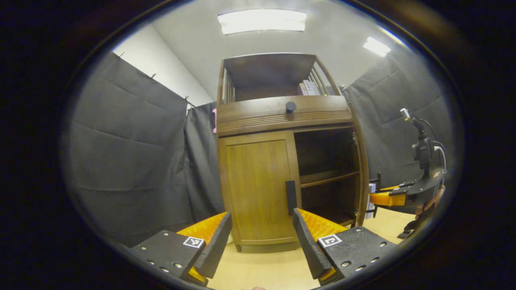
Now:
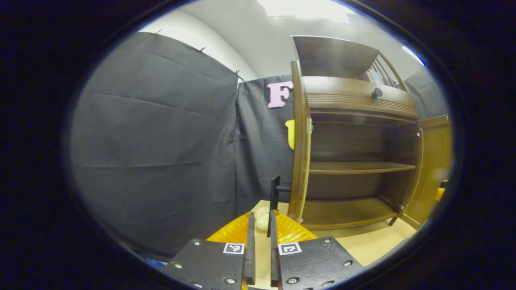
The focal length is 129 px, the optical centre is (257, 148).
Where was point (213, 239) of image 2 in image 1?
on the gripper
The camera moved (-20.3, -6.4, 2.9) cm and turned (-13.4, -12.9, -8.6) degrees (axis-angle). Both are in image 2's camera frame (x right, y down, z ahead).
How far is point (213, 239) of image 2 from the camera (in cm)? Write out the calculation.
Same point in image 1: it moves with the camera, so can't triangulate
Depth by eye ≈ 7.0 cm
